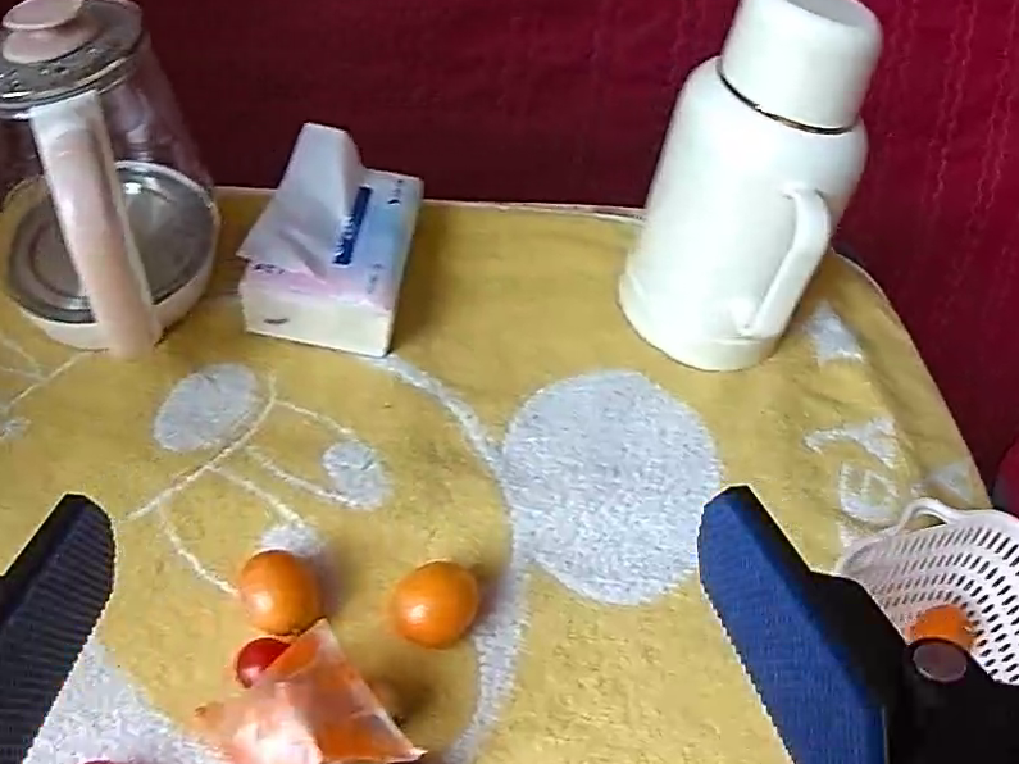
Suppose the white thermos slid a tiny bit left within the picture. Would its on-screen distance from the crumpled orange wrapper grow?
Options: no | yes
no
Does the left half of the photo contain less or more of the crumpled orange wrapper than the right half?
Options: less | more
more
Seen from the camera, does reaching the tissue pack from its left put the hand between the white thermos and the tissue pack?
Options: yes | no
no
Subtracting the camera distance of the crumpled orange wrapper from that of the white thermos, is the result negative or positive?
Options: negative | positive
positive
